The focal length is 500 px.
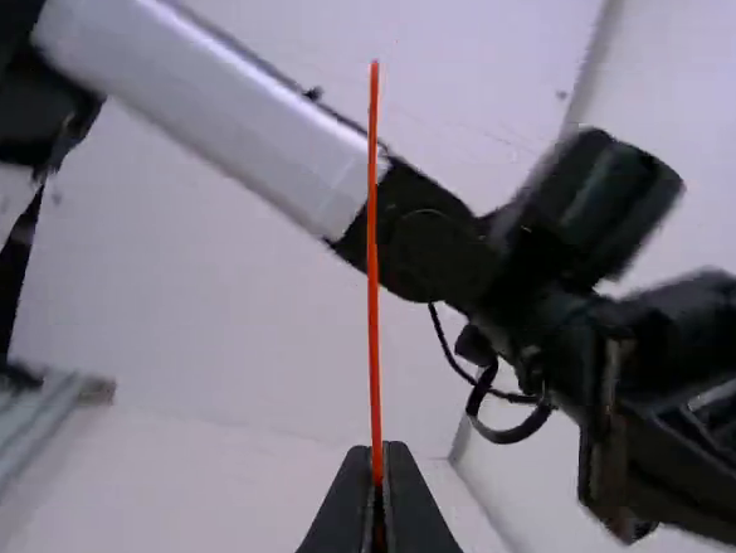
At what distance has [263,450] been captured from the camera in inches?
31.01

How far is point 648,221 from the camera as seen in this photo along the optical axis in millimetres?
238

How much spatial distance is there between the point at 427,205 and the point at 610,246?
0.093 m

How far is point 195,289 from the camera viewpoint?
2.597ft

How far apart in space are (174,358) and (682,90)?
33.67 inches

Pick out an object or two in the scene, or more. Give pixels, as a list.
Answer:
- tie (374, 261)

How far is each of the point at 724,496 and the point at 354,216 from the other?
18.0 centimetres

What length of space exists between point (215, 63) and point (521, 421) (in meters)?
0.740

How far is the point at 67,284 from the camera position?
2.464ft

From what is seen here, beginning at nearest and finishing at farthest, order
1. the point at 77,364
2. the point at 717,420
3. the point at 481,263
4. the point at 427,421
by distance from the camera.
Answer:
the point at 717,420 < the point at 481,263 < the point at 77,364 < the point at 427,421

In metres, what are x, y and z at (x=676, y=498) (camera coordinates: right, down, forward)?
(0.105, 0.075, 0.161)

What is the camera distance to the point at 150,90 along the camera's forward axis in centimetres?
24.1

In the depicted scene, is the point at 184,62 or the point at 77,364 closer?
the point at 184,62

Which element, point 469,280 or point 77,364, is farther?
point 77,364

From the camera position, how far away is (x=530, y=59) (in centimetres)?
84.0

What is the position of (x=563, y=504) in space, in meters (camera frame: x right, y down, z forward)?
(0.273, 0.319, 0.672)

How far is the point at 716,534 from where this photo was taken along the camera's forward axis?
0.154 meters

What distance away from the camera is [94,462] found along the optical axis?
0.633 metres
